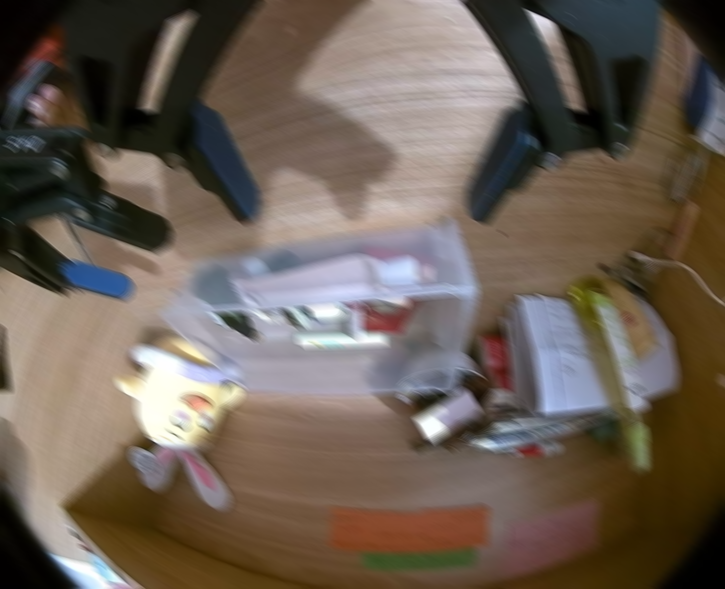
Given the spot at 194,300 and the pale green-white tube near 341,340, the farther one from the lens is the pale green-white tube near 341,340.
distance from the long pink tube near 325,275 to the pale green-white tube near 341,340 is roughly 14.4 centimetres
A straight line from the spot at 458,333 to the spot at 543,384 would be 10.4 centimetres long.
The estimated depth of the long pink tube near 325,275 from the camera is 19.4 centimetres.
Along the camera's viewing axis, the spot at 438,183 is 18.6 centimetres out.
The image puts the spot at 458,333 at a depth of 19.7 centimetres.
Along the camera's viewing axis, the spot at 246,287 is 20.3 centimetres out.
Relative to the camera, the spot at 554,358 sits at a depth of 21.6 centimetres.
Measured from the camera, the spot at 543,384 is 20.2 centimetres away.
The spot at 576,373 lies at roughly 20.5 centimetres from the camera.
